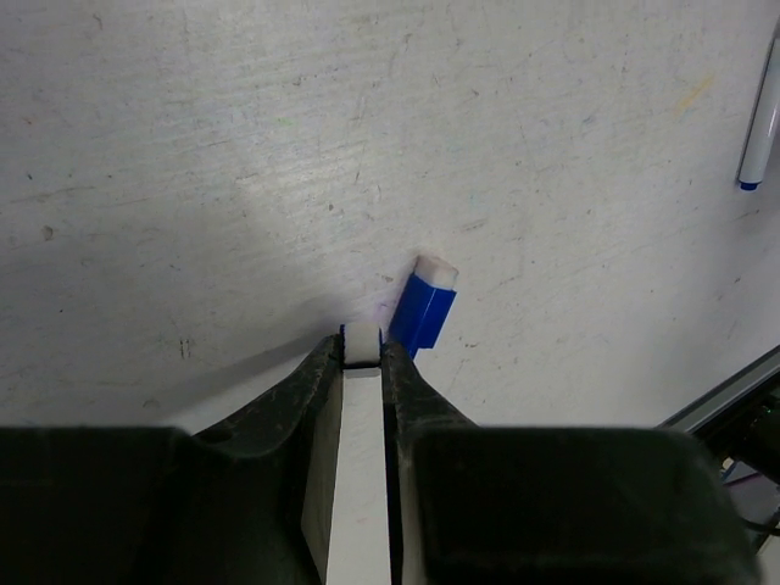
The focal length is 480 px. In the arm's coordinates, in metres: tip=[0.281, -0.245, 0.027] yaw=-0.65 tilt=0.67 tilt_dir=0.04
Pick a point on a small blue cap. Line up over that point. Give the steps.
Small blue cap: pixel (423, 305)
Where the gripper would land: (360, 347)
Error right in the picture ≈ 0.024 m
Error up in the picture ≈ 0.008 m
Picture right, in the arm's axes = (cos(yaw), sin(yaw)) = (cos(-0.65), sin(-0.65)) = (0.796, -0.605)
Picture up, in the arm's axes = (-sin(yaw), cos(yaw)) = (0.605, 0.796)
Move = error right × picture right + error up × picture up = 0.024 × (0.796, -0.605) + 0.008 × (0.605, 0.796) = (0.024, -0.008) m
Target = tip + move = (0.281, -0.245) + (0.024, -0.008) = (0.305, -0.253) m
Distance to move = √(0.024² + (-0.008)²) = 0.025 m
Lined up already (within 0.02 m)? 0.025 ≥ 0.02, so no
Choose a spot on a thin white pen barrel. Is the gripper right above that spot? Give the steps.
Thin white pen barrel: pixel (751, 170)
Where the gripper would land: (360, 347)
Error right in the picture ≈ 0.227 m
Error up in the picture ≈ 0.028 m
Picture right, in the arm's axes = (cos(yaw), sin(yaw)) = (cos(-0.65), sin(-0.65)) = (0.796, -0.605)
Picture up, in the arm's axes = (-sin(yaw), cos(yaw)) = (0.605, 0.796)
Move = error right × picture right + error up × picture up = 0.227 × (0.796, -0.605) + 0.028 × (0.605, 0.796) = (0.198, -0.115) m
Target = tip + move = (0.281, -0.245) + (0.198, -0.115) = (0.479, -0.360) m
Distance to move = √(0.198² + (-0.115)²) = 0.229 m
Lined up (within 0.02 m)? 0.229 ≥ 0.02, so no
